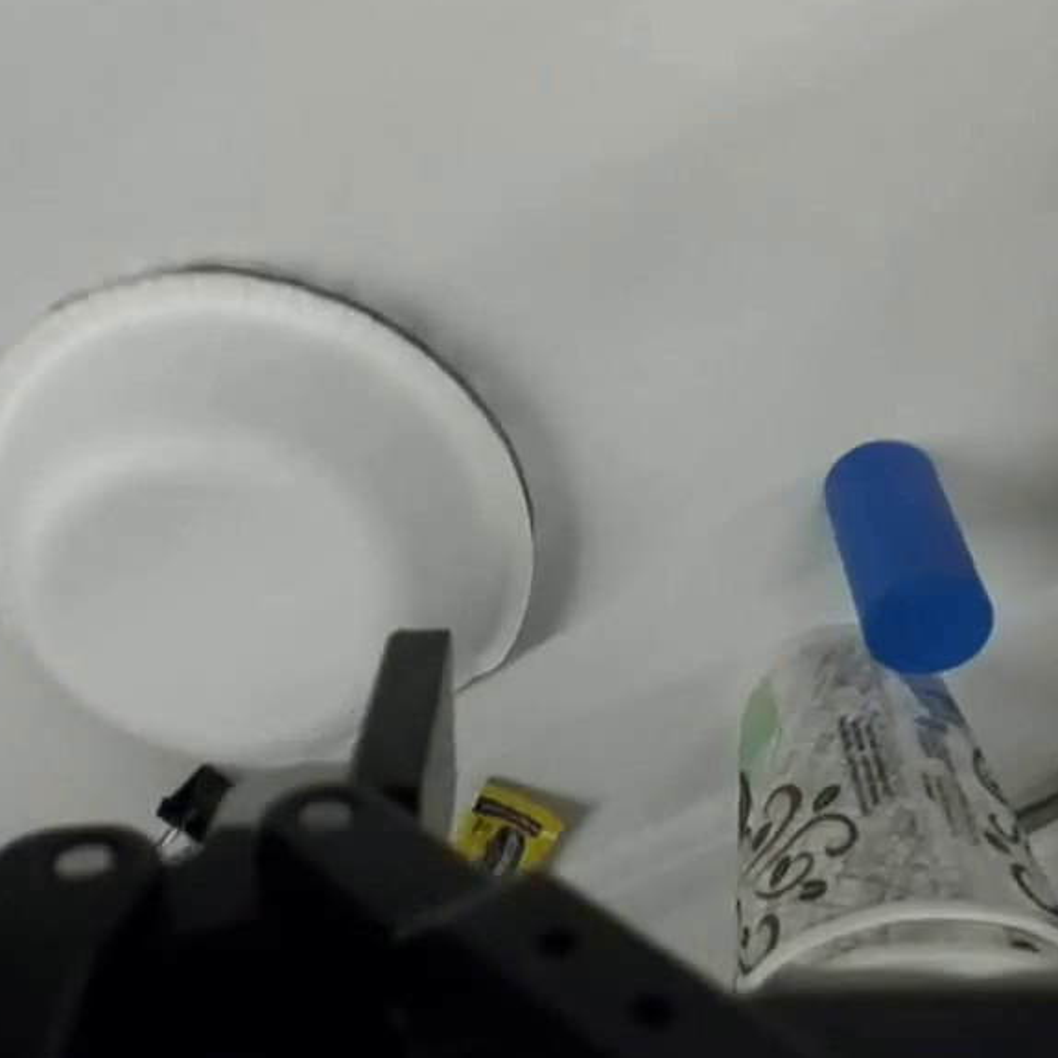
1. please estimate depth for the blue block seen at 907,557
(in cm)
30.6 cm.
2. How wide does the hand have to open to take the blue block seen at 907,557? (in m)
0.029 m.
